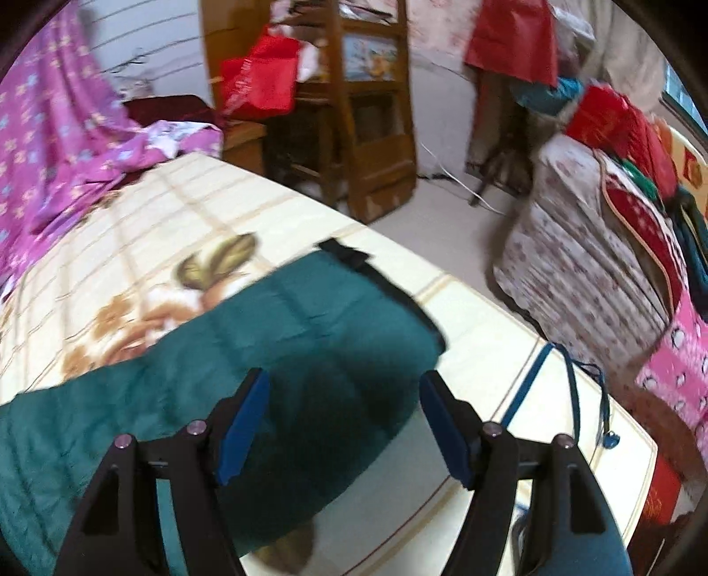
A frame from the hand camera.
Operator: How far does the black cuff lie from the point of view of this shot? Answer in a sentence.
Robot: In camera coordinates, the black cuff has a depth of 171 millimeters.
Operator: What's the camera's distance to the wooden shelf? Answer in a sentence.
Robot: Seen from the camera, the wooden shelf lies at a depth of 698 millimeters.
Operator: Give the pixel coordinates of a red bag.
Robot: 261,75
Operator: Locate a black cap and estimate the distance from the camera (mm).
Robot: There isn't a black cap in this view.
